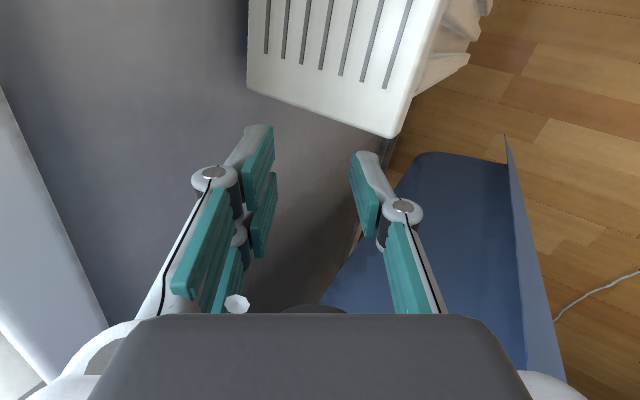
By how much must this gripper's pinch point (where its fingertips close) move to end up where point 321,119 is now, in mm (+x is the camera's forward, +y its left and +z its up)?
(230, -5, 99)

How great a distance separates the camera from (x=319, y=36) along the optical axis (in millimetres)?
133

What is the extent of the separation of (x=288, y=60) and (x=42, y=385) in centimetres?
24.8

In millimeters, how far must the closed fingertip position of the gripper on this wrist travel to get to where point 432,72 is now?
112

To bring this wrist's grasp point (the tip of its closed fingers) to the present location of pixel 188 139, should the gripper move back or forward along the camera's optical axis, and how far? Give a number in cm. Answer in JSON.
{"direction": "forward", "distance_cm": 5.7}

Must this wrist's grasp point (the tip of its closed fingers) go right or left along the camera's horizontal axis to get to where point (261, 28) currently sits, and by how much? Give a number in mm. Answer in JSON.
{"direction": "left", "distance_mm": 28}

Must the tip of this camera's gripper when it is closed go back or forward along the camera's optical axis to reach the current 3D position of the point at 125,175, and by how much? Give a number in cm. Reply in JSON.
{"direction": "forward", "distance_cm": 2.9}

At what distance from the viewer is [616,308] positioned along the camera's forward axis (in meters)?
0.731

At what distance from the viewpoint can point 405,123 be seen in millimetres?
792

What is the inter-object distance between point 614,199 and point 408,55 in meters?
0.837

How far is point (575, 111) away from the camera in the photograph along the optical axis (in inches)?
23.87

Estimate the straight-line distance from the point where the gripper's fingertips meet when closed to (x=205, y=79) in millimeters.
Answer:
114

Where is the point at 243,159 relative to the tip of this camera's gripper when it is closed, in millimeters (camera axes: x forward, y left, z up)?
(-30, 25, 7)

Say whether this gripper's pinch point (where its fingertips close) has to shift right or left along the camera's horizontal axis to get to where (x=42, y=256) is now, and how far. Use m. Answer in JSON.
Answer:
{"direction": "left", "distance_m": 0.099}

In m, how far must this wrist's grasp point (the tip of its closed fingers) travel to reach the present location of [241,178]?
0.039

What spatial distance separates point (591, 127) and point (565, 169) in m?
0.103

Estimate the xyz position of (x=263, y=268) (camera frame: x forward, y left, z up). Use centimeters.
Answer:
(39.9, 8.3, -10.1)

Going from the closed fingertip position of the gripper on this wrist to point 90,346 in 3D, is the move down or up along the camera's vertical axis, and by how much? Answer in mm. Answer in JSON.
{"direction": "down", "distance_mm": 32}

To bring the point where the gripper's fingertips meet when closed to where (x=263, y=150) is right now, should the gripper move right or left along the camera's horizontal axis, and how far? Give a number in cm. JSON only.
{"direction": "left", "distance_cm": 2.0}

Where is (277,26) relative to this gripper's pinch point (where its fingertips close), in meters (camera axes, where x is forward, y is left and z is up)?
(0.008, 0.019, 0.081)
